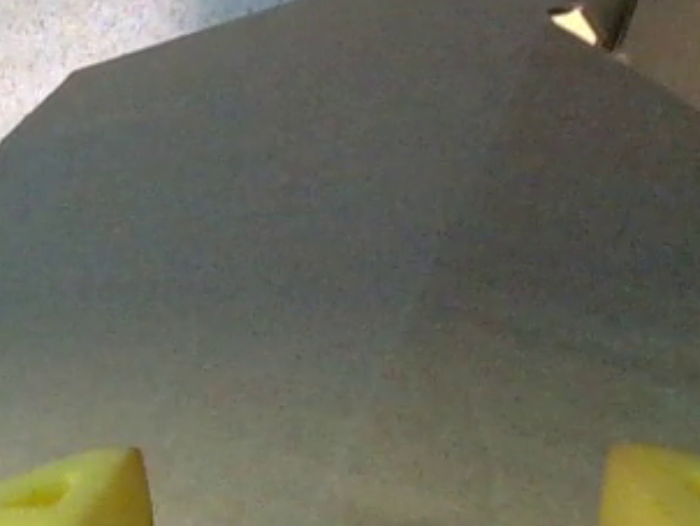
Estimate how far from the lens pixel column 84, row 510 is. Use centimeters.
7.8 cm
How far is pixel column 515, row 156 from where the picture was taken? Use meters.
0.148 m
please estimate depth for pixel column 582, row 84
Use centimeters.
15.4 cm
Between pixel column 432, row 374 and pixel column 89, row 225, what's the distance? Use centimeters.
13.6 cm
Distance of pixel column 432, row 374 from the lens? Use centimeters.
13.2 cm
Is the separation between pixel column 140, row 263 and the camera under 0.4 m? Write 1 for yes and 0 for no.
1
